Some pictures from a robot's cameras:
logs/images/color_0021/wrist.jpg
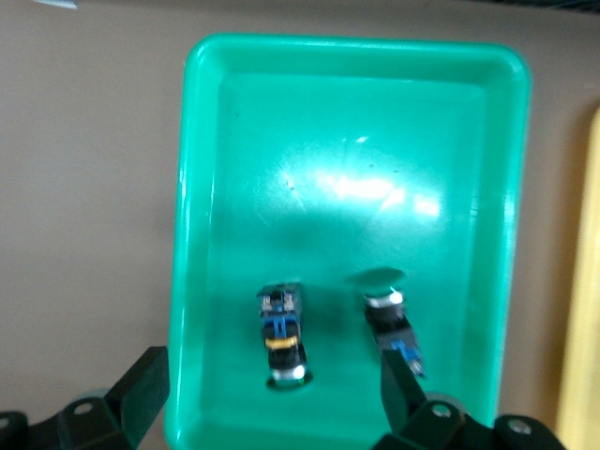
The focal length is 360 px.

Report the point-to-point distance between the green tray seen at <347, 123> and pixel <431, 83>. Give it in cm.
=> 7.1
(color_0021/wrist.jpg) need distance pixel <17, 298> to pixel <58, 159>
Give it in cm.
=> 12.6
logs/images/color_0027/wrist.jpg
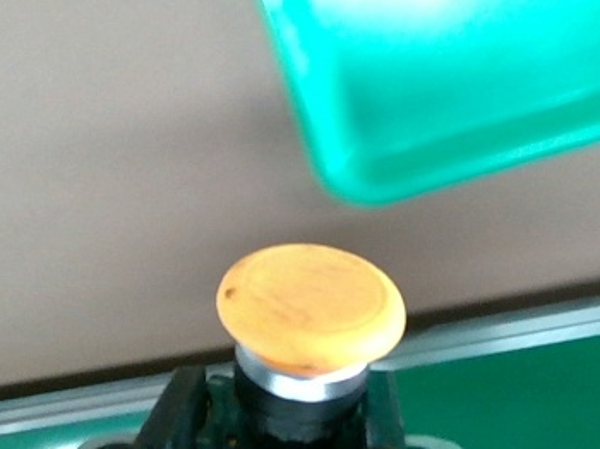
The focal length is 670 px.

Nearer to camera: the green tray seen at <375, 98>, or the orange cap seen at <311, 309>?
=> orange cap
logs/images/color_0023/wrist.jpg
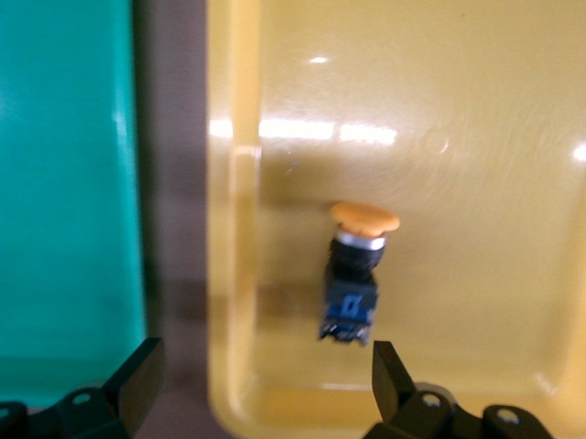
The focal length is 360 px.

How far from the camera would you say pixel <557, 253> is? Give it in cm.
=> 22.8
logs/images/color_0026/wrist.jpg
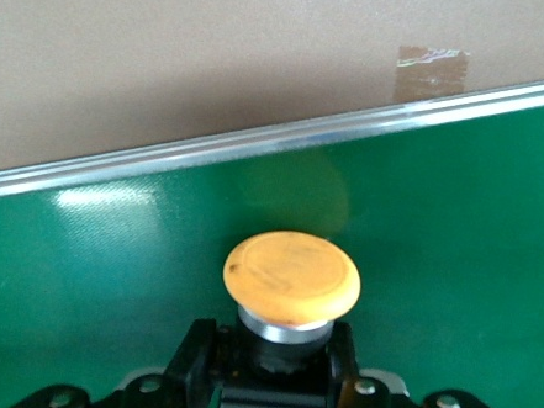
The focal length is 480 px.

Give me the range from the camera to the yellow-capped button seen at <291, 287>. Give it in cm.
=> 13.3
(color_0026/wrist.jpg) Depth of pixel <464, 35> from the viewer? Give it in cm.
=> 18.6
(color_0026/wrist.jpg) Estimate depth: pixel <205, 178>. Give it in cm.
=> 15.4
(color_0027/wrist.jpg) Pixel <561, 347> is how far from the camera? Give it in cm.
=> 29.3
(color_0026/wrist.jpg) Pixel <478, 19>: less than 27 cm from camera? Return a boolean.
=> True
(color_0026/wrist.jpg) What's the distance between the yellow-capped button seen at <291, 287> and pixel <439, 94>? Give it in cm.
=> 11.5
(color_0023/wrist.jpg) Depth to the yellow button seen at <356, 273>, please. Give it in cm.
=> 20.2
